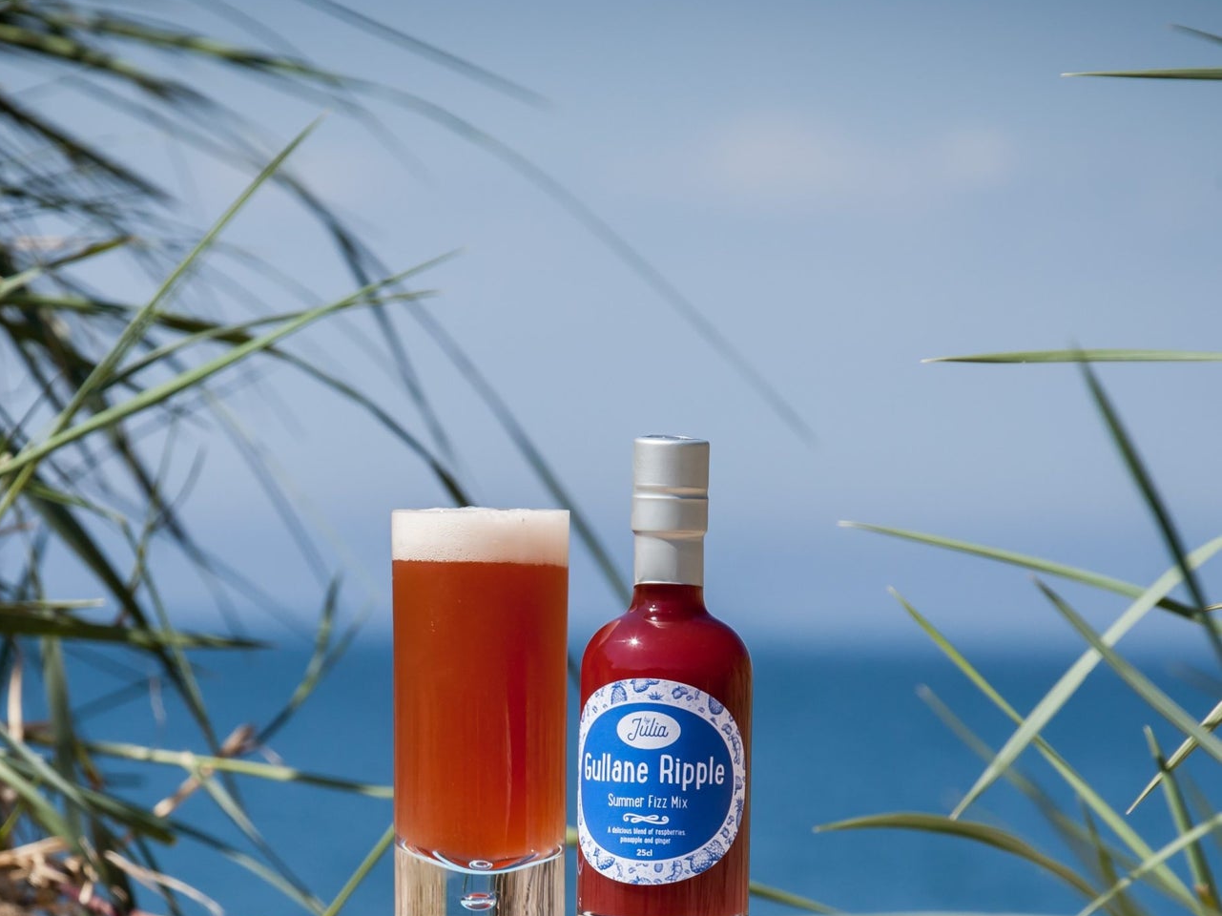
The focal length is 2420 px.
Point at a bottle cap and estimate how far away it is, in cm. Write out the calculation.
Pixel: (670, 508)
Opposite edges: (668, 581), (671, 436)
Size in pixels = √((671 - 668)² + (581 - 436)²) = 145 px
Real size ≈ 5.7 cm
Depth = focal length × real size / size in pixels = 2420 × 5.7 / 145 = 95.1 cm
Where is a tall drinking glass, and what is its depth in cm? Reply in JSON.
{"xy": [479, 727], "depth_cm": 98.3}
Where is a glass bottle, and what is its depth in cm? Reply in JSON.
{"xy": [664, 738], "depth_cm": 95.0}
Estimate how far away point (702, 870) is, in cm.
96.3
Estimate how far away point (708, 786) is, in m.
0.954
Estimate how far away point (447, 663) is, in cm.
98.2
